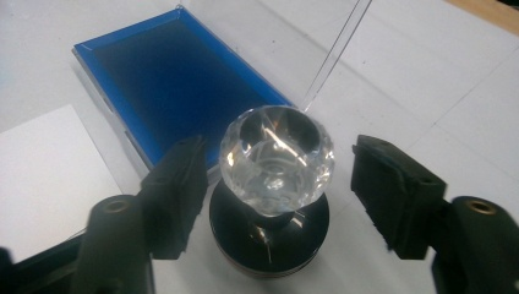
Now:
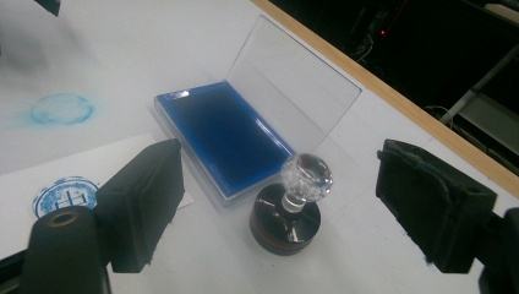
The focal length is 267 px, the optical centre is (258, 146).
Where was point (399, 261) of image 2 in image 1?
hidden
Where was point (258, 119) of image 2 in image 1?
[233, 58]
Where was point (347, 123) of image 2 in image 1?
[376, 40]
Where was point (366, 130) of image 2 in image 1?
[408, 47]
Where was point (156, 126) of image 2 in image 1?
[81, 94]
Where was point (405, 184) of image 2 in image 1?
on the gripper
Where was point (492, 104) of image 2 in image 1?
out of view
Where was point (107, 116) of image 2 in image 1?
[11, 90]
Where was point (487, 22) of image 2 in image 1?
out of view
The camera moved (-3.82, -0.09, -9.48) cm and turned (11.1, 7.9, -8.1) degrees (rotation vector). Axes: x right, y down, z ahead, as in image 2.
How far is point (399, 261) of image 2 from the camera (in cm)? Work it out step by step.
Match in image 1: hidden, so can't triangulate
Depth by eye ≈ 22.4 cm
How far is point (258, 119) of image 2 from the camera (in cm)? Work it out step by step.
Match in image 1: (233, 58)
Lens distortion: small
Corrected for the turn = (233, 58) rotated by (-11.1, -7.9, 8.1) degrees = (206, 106)
Parallax in x = 206 - 258 = -52 px
Pixels from centre = 206 - 258 = -52 px
Depth = (focal length * move right - pixels from centre * move ahead) / parallax = (267 * (-3.82) - (-52) * (-9.48)) / (-52) = (-1019.94 - 492.96) / (-52) = -1512.9 / (-52) = 29.1 cm
